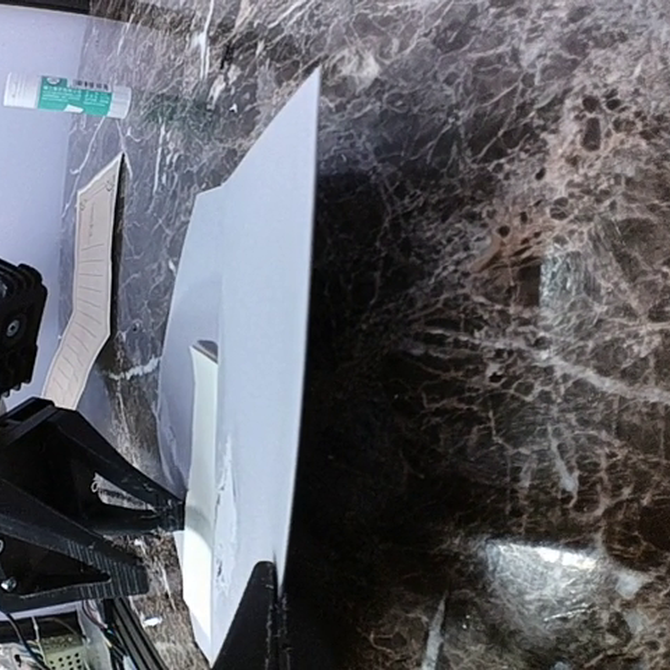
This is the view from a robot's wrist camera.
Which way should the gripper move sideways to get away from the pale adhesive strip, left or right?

Right

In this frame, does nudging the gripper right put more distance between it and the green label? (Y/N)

Y

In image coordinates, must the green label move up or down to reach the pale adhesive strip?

Down

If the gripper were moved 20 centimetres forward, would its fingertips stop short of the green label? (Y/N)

Y

